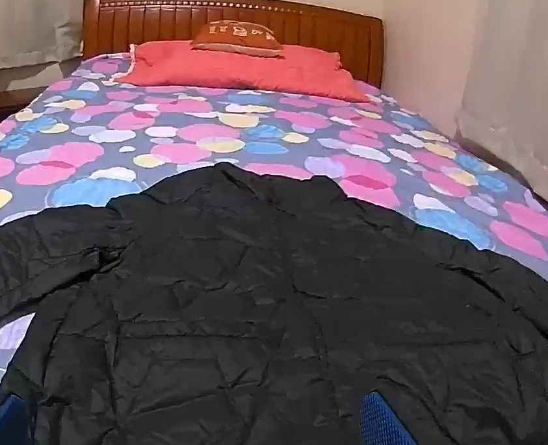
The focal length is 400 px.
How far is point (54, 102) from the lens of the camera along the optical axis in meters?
1.108

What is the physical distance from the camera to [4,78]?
1.691 meters

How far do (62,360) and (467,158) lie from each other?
3.737ft

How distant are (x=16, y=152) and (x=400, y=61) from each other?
1.654 meters

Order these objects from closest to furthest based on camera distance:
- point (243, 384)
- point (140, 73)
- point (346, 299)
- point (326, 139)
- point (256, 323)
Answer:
point (243, 384)
point (256, 323)
point (346, 299)
point (326, 139)
point (140, 73)

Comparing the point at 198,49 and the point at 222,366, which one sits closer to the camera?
the point at 222,366

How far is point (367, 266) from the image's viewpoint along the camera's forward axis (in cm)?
49.4

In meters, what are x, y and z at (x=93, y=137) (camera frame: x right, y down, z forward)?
(-0.398, -0.205, 0.833)

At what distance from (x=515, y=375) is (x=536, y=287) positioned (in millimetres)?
211

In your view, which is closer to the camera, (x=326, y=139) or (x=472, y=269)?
(x=472, y=269)

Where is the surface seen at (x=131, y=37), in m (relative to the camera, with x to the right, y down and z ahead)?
(-0.632, -0.919, 1.706)

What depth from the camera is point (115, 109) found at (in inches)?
41.17

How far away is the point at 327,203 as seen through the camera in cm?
60.7

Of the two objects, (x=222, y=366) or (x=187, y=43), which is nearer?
(x=222, y=366)

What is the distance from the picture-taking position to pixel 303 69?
1.531m

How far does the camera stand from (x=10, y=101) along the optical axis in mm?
1529

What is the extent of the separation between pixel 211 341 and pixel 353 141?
78.7 cm

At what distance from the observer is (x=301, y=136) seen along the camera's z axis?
0.966 meters

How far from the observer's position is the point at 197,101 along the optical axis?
1178mm

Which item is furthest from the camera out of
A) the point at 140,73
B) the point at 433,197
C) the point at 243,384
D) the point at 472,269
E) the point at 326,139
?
the point at 140,73

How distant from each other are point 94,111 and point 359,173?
2.397 ft

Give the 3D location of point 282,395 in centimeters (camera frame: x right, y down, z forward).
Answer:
(1.0, 12.8, 28.2)

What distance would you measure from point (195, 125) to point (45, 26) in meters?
1.319
